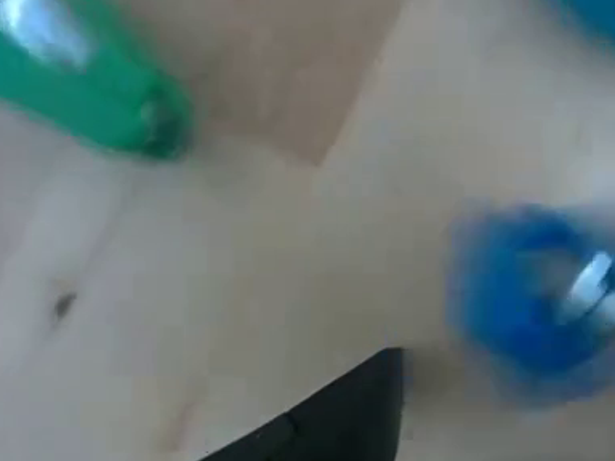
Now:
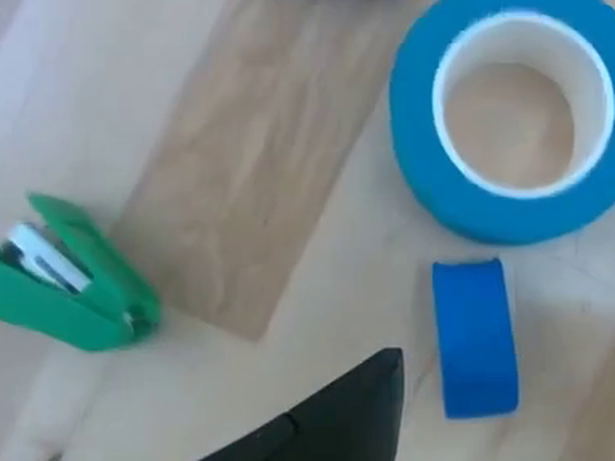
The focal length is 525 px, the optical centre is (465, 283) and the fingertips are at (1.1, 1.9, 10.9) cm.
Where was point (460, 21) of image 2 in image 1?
out of view
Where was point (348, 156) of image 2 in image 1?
out of view
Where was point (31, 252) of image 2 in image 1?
[13, 9]
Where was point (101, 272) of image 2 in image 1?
[110, 36]
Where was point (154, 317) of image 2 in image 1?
[184, 116]
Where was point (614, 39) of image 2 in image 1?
out of view
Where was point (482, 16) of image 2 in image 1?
out of view
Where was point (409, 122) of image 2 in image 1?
out of view
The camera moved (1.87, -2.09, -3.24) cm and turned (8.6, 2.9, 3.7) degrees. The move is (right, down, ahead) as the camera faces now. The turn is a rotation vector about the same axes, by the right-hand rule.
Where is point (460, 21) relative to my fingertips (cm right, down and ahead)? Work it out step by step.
In image 1: out of view, so can't triangulate
Depth by eye: about 11.6 cm
Right of the camera = (x - centre x) * depth / focal length = (460 - 465) * 11.6 / 525 = -0.1 cm
Down from the camera = (y - centre y) * depth / focal length = (21 - 283) * 11.6 / 525 = -5.8 cm
Offset = (right, down, depth) - fingertips = (-0.1, -5.8, 11.6) - (1.1, 1.9, 10.9) = (-1.2, -7.7, 0.7) cm
If I closed now, would that point be between the fingertips? no
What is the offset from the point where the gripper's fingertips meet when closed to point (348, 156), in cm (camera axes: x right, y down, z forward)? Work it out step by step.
In image 1: out of view, so can't triangulate
Depth by eye: about 13.9 cm
Right of the camera = (x - centre x) * depth / focal length = (348 - 465) * 13.9 / 525 = -3.1 cm
Down from the camera = (y - centre y) * depth / focal length = (156 - 283) * 13.9 / 525 = -3.4 cm
Offset = (right, down, depth) - fingertips = (-3.1, -3.4, 13.9) - (1.1, 1.9, 10.9) = (-4.2, -5.3, 3.0) cm
If I closed now, would that point be between the fingertips? no
